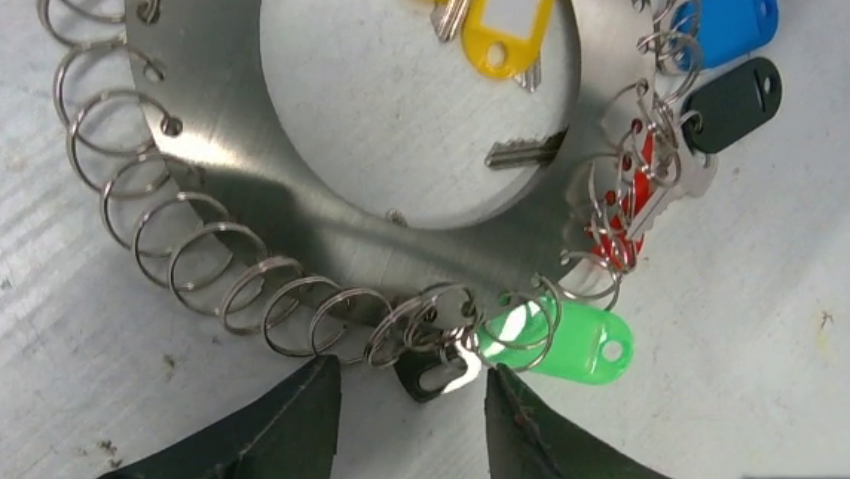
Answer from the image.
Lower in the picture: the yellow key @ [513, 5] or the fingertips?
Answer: the fingertips
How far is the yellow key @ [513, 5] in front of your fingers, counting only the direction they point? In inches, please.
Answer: 3.0 inches
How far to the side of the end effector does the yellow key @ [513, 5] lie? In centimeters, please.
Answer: 2.6 centimeters to the right
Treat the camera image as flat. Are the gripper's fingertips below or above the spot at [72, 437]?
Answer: above
